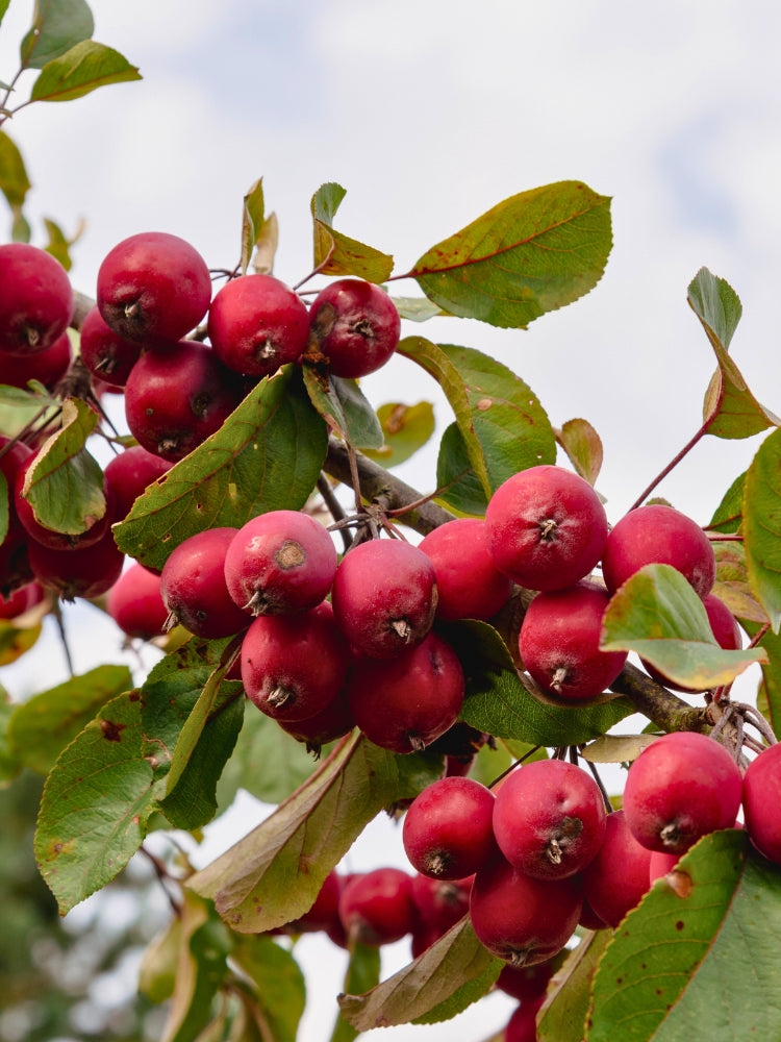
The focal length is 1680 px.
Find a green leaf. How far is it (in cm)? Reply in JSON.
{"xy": [308, 835], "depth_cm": 46.0}
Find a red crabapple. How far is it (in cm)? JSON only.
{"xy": [546, 527], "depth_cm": 37.2}
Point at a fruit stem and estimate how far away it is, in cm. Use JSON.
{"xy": [670, 467], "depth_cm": 42.8}
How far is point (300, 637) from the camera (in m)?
0.379
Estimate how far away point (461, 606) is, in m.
0.396
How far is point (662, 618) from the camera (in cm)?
34.6
